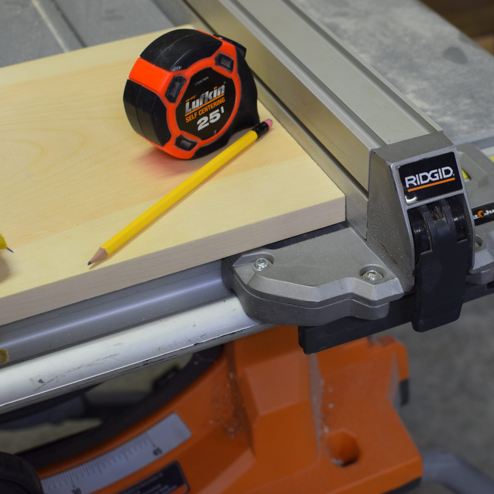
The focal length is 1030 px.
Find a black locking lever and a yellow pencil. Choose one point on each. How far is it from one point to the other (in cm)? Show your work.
Black locking lever: pixel (439, 261), depth ≈ 63.8 cm
Yellow pencil: pixel (181, 191), depth ≈ 66.5 cm
Difference across the image ≈ 17.0 cm
Depth difference = 66.5 − 63.8 = 2.7 cm
Total distance = √(difference across the image² + depth difference²) = √(17.0² + 2.7²) = 17.2 cm
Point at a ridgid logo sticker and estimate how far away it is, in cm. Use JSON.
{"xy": [430, 178], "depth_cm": 63.3}
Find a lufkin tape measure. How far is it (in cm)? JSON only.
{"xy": [190, 93], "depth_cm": 67.3}
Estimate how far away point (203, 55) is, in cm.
67.1
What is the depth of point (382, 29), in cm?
90.8
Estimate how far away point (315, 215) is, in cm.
67.4
